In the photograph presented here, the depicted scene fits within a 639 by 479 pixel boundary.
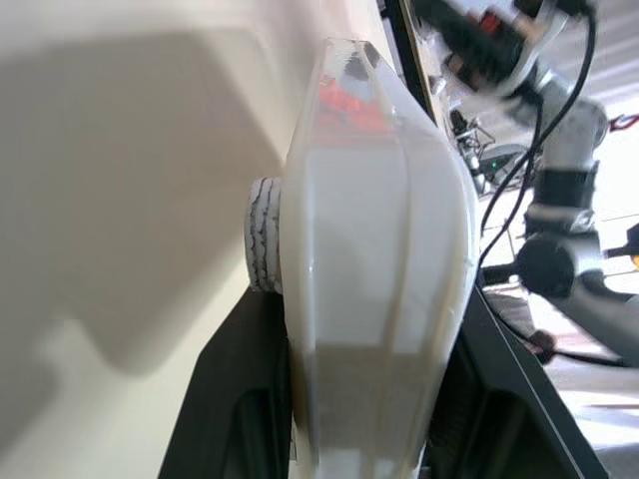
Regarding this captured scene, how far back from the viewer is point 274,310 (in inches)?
2.76

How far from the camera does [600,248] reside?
1.275ft

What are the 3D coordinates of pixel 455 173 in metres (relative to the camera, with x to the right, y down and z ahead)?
(0.021, -0.010, 0.060)

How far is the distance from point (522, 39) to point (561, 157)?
13.0 cm

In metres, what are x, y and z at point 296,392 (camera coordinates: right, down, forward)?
(-0.004, 0.026, 0.066)

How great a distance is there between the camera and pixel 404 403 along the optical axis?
0.06m

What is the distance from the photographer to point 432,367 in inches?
2.37

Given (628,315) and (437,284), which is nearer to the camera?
(437,284)

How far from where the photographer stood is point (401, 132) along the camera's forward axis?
2.61 inches

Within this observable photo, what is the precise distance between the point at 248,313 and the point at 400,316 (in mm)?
28

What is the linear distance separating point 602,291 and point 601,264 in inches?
1.11

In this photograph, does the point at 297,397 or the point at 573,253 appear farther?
the point at 573,253

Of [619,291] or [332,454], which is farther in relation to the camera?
[619,291]

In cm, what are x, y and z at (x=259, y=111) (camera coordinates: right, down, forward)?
(-3.2, -7.0, 21.2)

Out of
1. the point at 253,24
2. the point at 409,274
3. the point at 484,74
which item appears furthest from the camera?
the point at 484,74

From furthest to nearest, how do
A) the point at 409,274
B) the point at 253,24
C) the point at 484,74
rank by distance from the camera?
1. the point at 484,74
2. the point at 253,24
3. the point at 409,274

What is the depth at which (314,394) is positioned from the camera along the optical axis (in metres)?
0.06

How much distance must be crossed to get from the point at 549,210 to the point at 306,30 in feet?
0.95

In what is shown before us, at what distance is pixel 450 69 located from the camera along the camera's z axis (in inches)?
12.98

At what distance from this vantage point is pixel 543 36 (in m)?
0.29

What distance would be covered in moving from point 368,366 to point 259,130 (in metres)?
0.17

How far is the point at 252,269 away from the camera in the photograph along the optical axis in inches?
2.85

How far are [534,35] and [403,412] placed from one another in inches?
12.74
